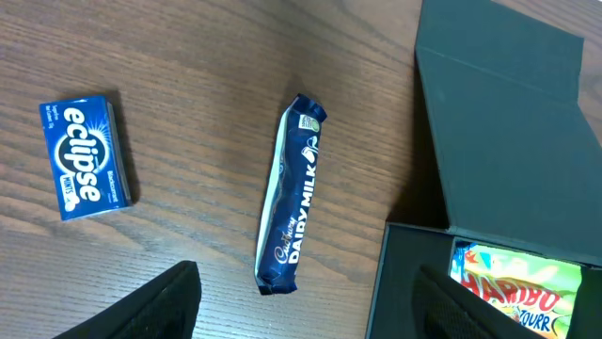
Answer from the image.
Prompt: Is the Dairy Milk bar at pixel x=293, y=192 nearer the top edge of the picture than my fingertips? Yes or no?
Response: Yes

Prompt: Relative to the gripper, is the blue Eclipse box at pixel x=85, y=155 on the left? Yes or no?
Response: Yes

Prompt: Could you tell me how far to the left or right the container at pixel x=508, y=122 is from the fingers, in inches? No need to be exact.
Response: Right: 7 inches

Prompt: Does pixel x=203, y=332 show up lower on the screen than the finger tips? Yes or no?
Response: Yes

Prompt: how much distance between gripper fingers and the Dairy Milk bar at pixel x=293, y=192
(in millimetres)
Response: 129 millimetres

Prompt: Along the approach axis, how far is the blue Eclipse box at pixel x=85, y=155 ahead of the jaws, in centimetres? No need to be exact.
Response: 11 centimetres

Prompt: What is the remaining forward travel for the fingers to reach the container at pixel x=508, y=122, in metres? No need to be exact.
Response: 0.19 metres

